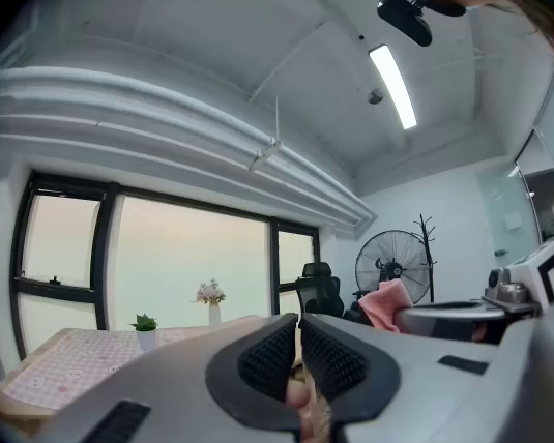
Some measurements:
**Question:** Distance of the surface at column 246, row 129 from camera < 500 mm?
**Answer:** no

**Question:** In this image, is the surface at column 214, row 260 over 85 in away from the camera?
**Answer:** no

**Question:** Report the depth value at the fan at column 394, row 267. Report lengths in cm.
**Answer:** approx. 121.3 cm

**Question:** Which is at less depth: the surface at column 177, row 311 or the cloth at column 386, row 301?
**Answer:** the cloth at column 386, row 301

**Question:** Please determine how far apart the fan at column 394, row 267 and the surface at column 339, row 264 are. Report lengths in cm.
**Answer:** approx. 119.8 cm

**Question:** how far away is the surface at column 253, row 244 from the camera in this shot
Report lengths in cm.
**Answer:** approx. 184.1 cm

